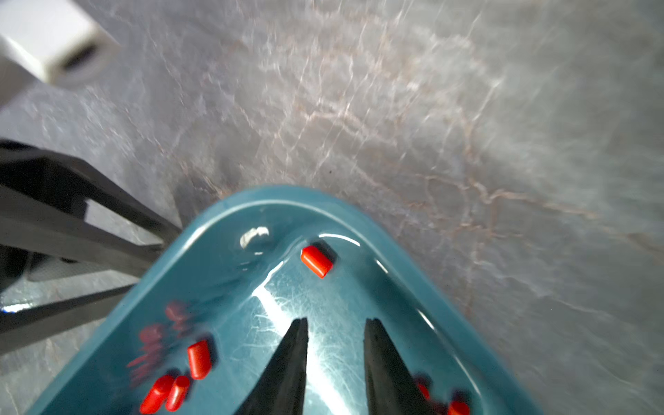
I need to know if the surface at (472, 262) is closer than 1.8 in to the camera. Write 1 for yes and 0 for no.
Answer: 0
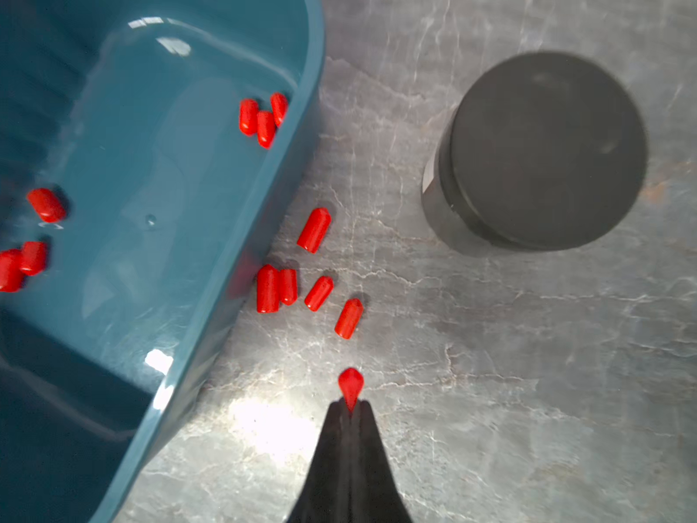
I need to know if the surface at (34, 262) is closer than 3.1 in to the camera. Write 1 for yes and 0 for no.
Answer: 0
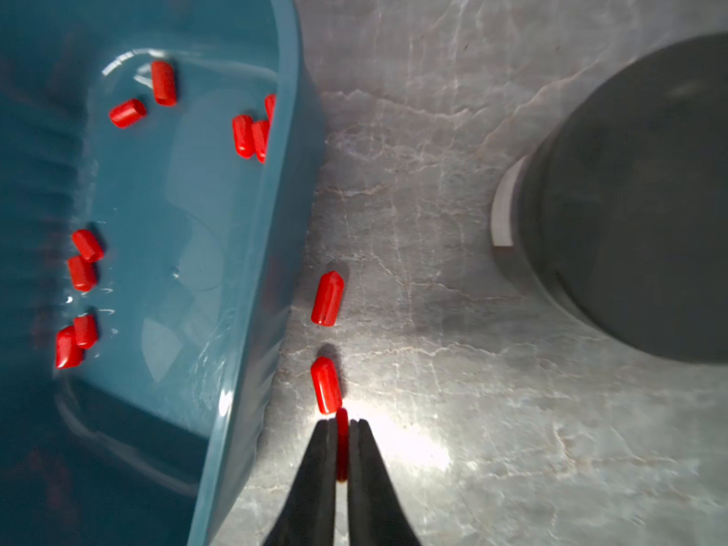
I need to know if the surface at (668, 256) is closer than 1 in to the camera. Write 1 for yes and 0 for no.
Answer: 0
